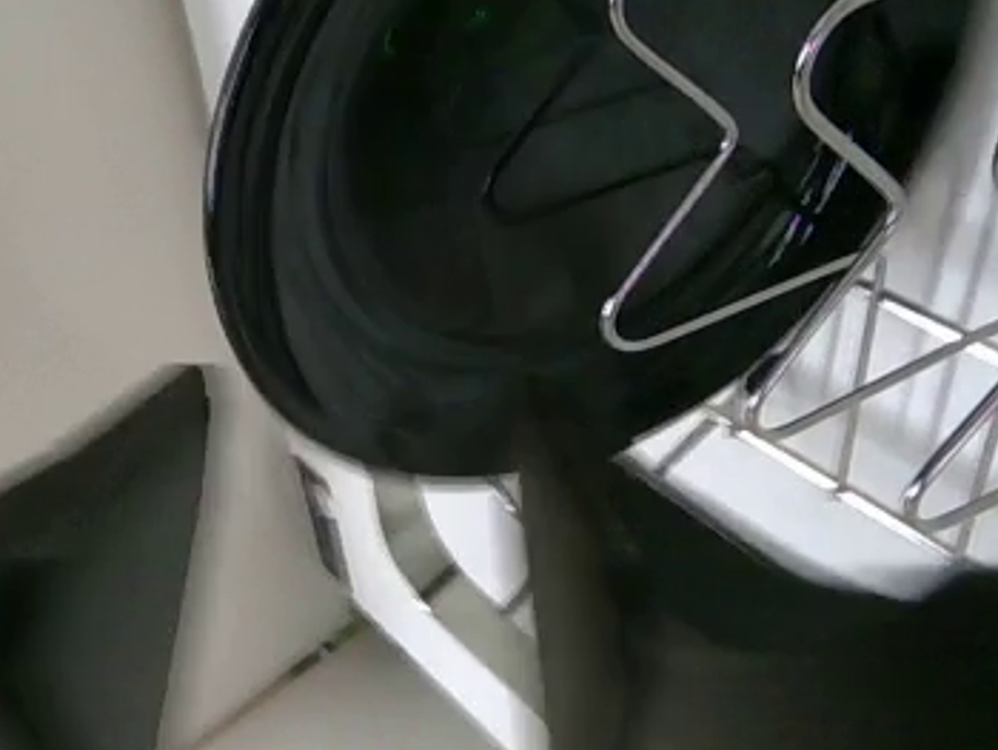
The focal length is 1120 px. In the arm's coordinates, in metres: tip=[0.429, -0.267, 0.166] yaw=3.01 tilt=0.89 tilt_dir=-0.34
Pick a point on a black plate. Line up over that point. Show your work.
Black plate: at (449, 163)
Spot straight below the gripper: (775, 142)
Error right in the picture ≈ -0.022 m
Error up in the picture ≈ 0.008 m
Picture right, in the arm's axes = (cos(yaw), sin(yaw)) = (cos(3.01), sin(3.01)) = (-0.991, 0.131)
Picture up, in the arm's axes = (-sin(yaw), cos(yaw)) = (-0.131, -0.991)
Move = error right × picture right + error up × picture up = -0.022 × (-0.991, 0.131) + 0.008 × (-0.131, -0.991) = (0.021, -0.011) m
New position = tip + move = (0.429, -0.267) + (0.021, -0.011) = (0.450, -0.278) m
Length of the move = √(0.021² + (-0.011)²) = 0.024 m
Lined up already (within 0.02 m)? 0.024 ≥ 0.02, so no
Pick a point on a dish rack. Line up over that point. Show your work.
Dish rack: at (948, 426)
Spot straight below the gripper: (775, 142)
Error right in the picture ≈ 0.029 m
Error up in the picture ≈ -0.096 m
Picture right, in the arm's axes = (cos(yaw), sin(yaw)) = (cos(3.01), sin(3.01)) = (-0.991, 0.131)
Picture up, in the arm's axes = (-sin(yaw), cos(yaw)) = (-0.131, -0.991)
Move = error right × picture right + error up × picture up = 0.029 × (-0.991, 0.131) + (-0.096) × (-0.131, -0.991) = (-0.016, 0.099) m
New position = tip + move = (0.429, -0.267) + (-0.016, 0.099) = (0.413, -0.168) m
Length of the move = √((-0.016)² + 0.099²) = 0.100 m
Lined up already (within 0.02 m)? 0.100 ≥ 0.02, so no
